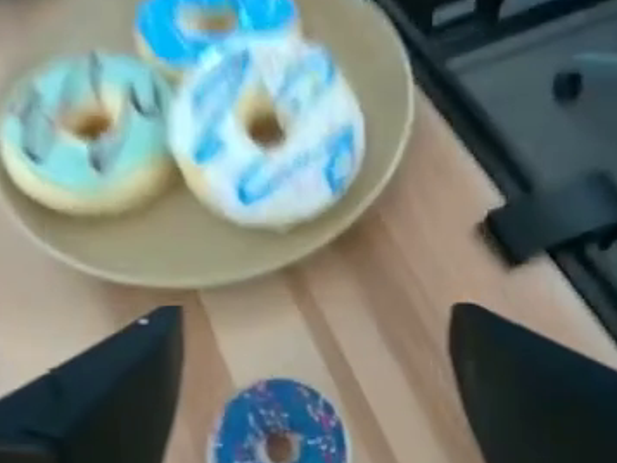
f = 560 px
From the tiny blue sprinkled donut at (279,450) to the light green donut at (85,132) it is 16 cm.
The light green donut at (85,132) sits 25 cm from the camera.
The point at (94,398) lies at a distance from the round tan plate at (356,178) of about 18 cm.
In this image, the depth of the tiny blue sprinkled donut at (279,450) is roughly 19 cm.
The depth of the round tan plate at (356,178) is 24 cm.
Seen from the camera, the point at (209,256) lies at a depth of 23 cm.
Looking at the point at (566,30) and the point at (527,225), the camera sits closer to the point at (527,225).
